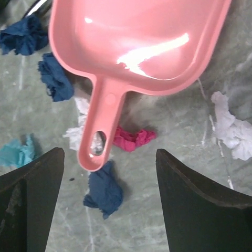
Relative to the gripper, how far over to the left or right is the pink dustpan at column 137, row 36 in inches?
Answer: Right 0.9in.
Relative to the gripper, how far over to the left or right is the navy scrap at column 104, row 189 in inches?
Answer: Left 0.3in.
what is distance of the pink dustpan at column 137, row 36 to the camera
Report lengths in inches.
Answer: 7.9in.
